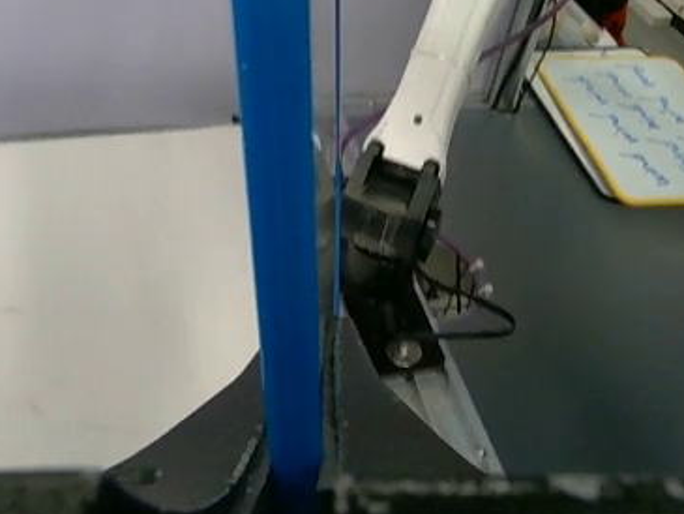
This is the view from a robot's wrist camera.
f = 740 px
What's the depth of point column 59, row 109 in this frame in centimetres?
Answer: 81.2 cm
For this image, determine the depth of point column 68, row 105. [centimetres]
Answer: 81.1 cm
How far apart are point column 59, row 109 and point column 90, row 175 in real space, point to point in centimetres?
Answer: 12.4 cm
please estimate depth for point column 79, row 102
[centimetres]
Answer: 81.1 cm
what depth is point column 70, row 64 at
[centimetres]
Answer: 77.6 cm
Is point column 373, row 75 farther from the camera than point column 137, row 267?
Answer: yes
